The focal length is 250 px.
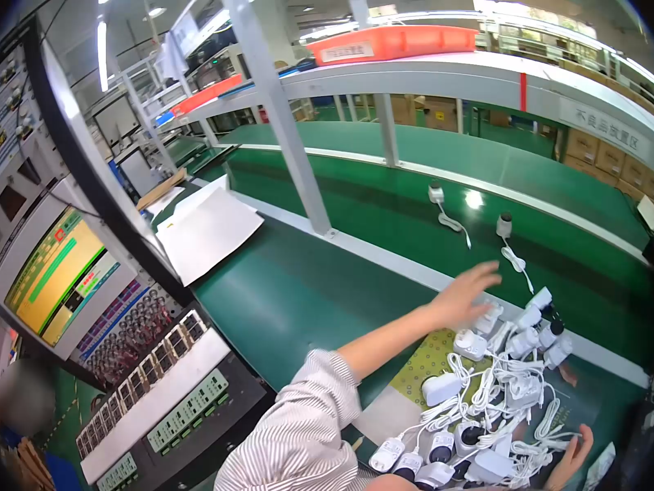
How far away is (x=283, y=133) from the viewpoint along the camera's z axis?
1.782 feet

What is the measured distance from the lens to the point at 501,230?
0.607 m

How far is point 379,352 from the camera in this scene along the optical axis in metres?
0.389

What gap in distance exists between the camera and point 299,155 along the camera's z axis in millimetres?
586

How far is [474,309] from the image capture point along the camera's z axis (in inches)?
17.19

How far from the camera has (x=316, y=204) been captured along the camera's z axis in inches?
27.63

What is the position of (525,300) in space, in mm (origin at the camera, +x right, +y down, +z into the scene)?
(480, 131, 453)

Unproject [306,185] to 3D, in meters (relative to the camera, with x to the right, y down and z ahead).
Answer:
(-0.053, -0.159, 0.653)

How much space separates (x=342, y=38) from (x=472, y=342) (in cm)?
61.1

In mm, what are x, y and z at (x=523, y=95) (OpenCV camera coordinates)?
(257, -194, 205)

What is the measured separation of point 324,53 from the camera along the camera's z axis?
0.420 meters

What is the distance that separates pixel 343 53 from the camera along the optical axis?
38.1cm

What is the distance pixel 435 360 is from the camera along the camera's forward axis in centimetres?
43.5
